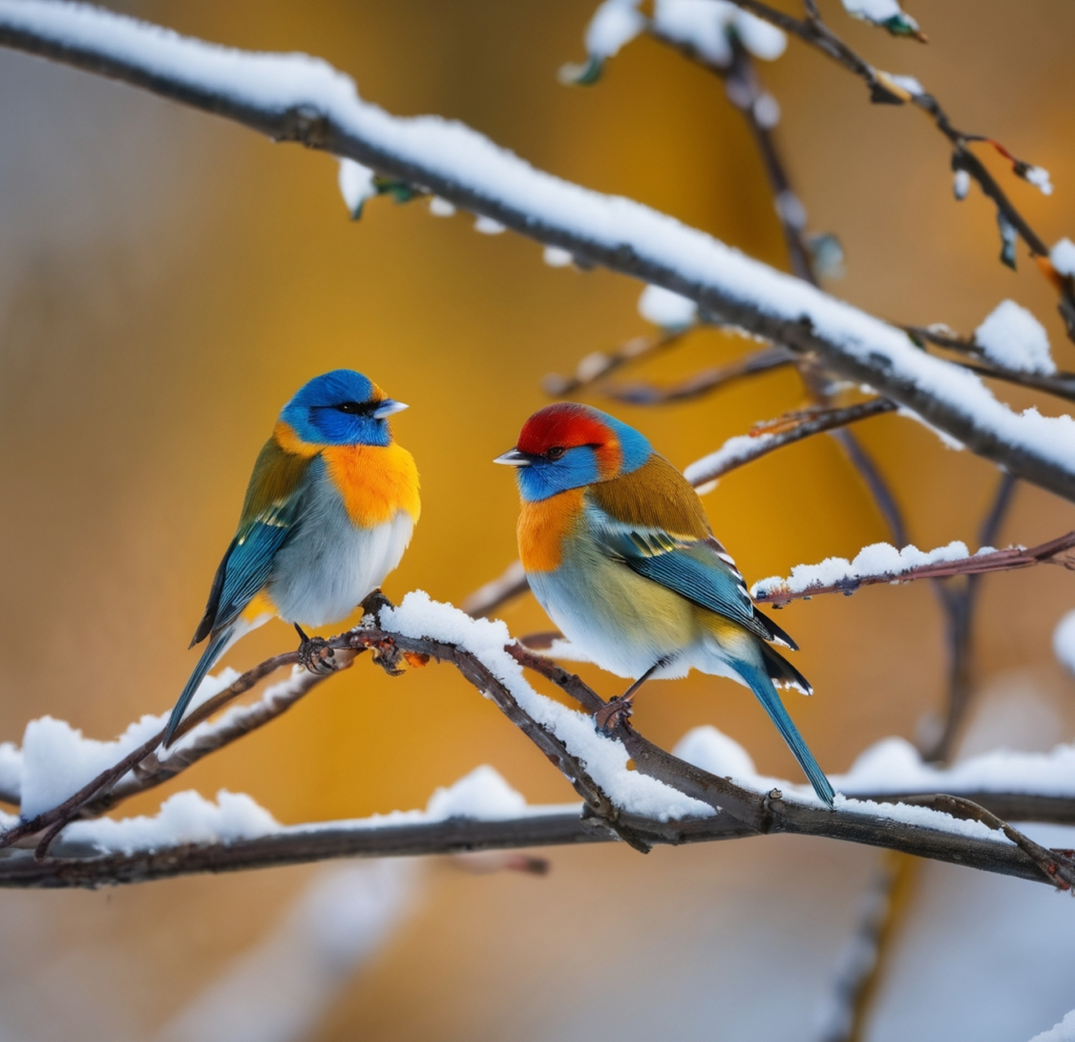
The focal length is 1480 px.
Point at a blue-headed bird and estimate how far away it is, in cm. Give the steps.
Location: (641, 567)
Opposite edges: (524, 426), (831, 803)
Apparent size = √((831 − 524)² + (803 − 426)²) = 486 px
Physical size ≈ 12.8 cm
Depth = focal length × physical size / apparent size = 1480 × 12.8 / 486 = 39.0 cm
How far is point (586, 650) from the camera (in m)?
0.372
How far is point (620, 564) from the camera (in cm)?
39.9
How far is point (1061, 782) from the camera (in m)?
0.372
